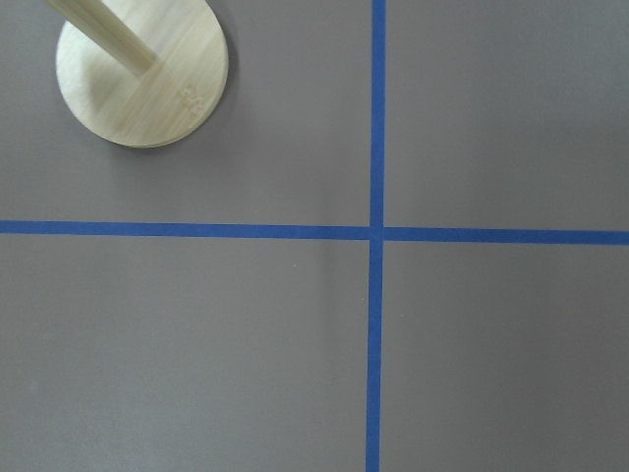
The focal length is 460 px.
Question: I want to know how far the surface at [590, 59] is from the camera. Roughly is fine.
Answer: The depth is 13 in.

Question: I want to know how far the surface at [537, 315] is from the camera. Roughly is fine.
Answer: The depth is 13 in.

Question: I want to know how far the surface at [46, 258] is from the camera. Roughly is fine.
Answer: The depth is 14 in.

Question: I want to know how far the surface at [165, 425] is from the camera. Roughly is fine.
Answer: The depth is 14 in.

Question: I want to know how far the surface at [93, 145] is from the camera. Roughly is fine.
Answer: The depth is 14 in.

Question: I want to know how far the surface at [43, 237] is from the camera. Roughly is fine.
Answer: The depth is 14 in.

